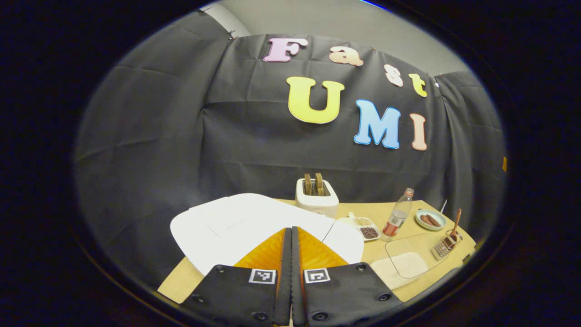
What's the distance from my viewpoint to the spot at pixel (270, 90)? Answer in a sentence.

The spot at pixel (270, 90) has a depth from the camera of 80.3 centimetres.

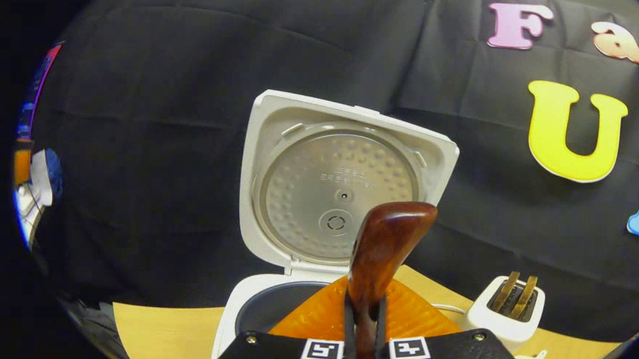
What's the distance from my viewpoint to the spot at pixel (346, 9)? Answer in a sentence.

The spot at pixel (346, 9) has a depth from the camera of 72.5 centimetres.

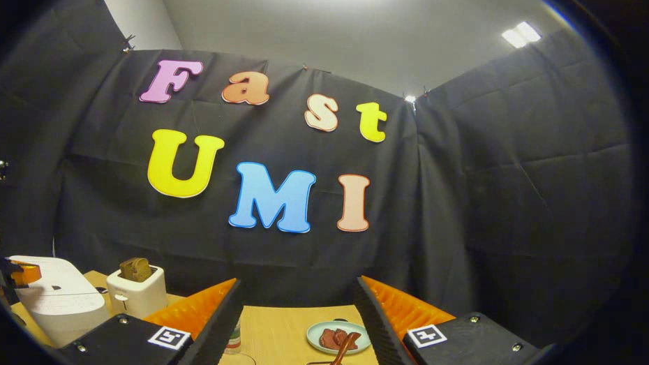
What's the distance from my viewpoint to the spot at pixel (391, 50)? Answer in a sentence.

The spot at pixel (391, 50) has a depth from the camera of 201.6 centimetres.

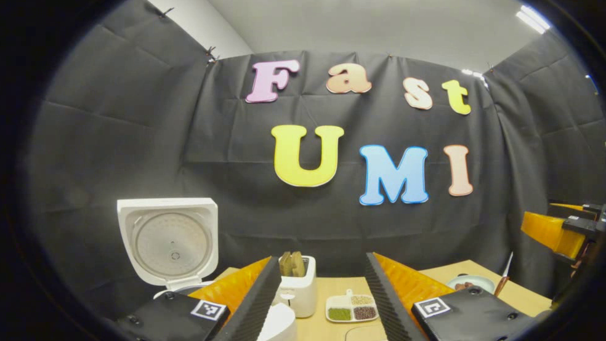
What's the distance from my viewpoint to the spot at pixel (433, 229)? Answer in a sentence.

The spot at pixel (433, 229) has a depth from the camera of 84.6 centimetres.

